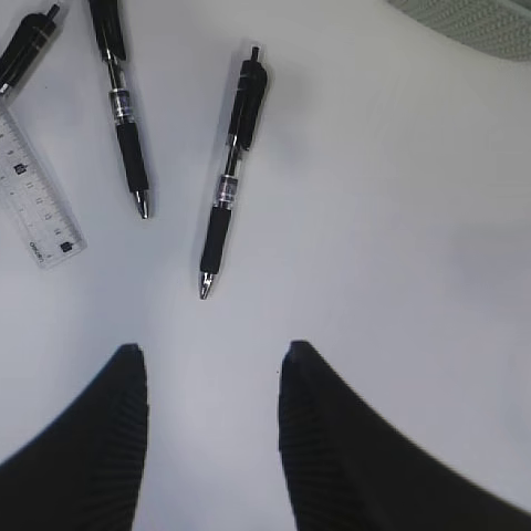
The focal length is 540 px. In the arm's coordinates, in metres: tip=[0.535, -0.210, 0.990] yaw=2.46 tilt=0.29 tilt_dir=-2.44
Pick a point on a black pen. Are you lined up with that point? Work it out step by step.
Black pen: at (253, 76)
Where the gripper would land: (185, 239)
Gap right in the picture ≈ 0.040 m
Gap up in the picture ≈ 0.093 m
Picture right, in the arm's axes = (cos(yaw), sin(yaw)) = (cos(2.46), sin(2.46)) = (-0.777, 0.630)
Picture up, in the arm's axes = (-sin(yaw), cos(yaw)) = (-0.630, -0.777)
Move = gap right × picture right + gap up × picture up = 0.040 × (-0.777, 0.630) + 0.093 × (-0.630, -0.777) = (-0.090, -0.047) m
Target = tip + move = (0.535, -0.210) + (-0.090, -0.047) = (0.445, -0.257) m
Distance to move = √((-0.090)² + (-0.047)²) = 0.102 m
Lined up (within 0.02 m)? 0.102 ≥ 0.02, so no
